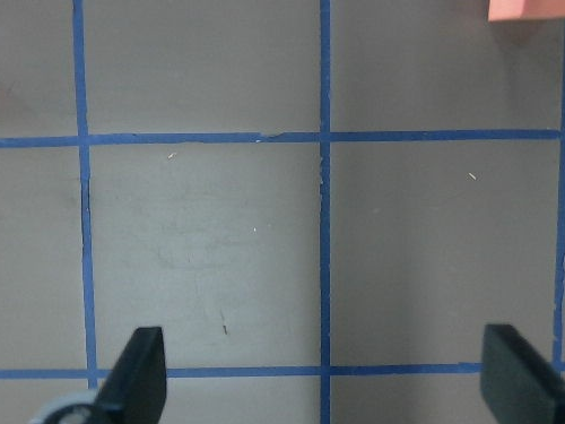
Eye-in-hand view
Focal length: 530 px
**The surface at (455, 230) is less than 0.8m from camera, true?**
yes

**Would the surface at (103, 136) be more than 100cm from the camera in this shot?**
no

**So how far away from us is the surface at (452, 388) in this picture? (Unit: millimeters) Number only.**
547

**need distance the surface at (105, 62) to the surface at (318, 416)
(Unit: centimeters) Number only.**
41.6

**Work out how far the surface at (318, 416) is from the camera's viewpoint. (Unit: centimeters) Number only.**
55.0

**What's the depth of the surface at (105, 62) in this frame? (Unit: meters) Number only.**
0.516

